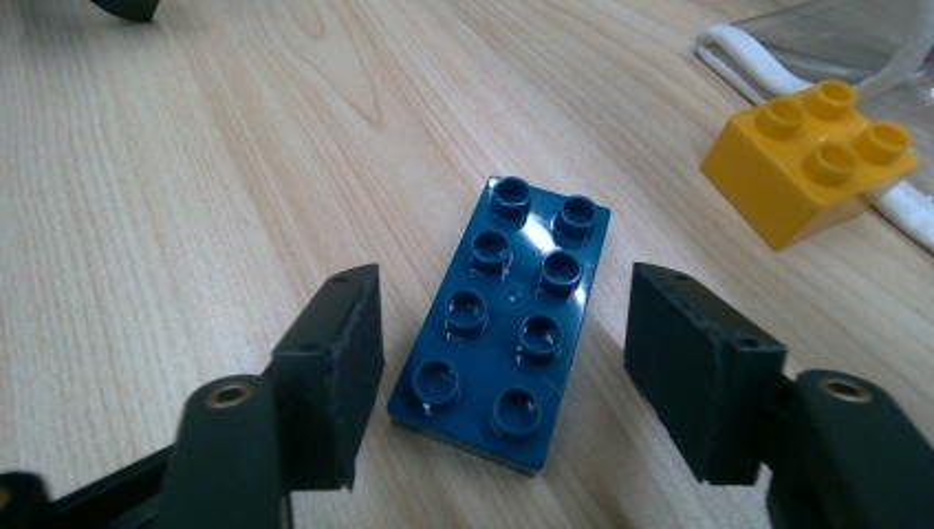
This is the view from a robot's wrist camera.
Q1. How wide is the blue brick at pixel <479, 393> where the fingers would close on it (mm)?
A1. 31 mm

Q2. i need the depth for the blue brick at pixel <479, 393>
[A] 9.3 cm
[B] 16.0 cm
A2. A

